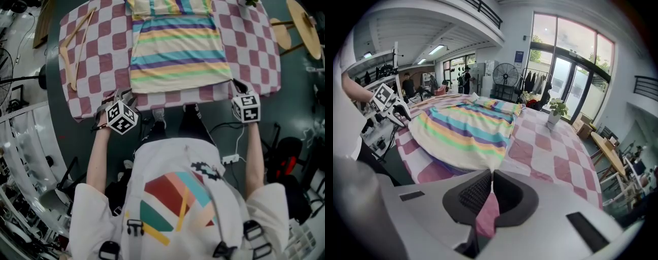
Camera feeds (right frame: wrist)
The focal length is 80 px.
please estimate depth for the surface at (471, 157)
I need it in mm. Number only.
165
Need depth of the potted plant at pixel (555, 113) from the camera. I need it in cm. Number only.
33.3
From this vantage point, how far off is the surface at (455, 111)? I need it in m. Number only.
0.354
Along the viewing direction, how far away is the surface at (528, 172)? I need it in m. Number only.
0.154
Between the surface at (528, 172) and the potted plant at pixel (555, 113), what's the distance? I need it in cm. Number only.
36.0
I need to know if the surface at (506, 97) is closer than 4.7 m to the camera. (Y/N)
Y.
